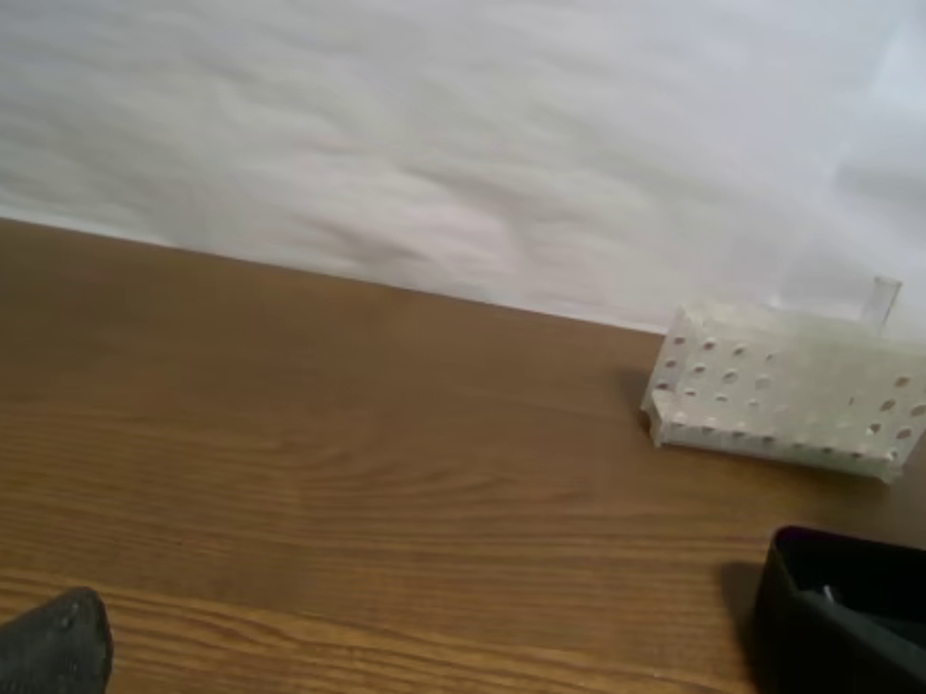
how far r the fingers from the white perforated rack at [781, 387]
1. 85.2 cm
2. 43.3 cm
2. 43.3 cm
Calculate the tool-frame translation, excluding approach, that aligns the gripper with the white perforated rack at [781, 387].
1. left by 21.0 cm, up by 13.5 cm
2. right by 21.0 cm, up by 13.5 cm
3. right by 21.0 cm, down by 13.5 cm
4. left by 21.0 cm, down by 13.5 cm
3. right by 21.0 cm, down by 13.5 cm
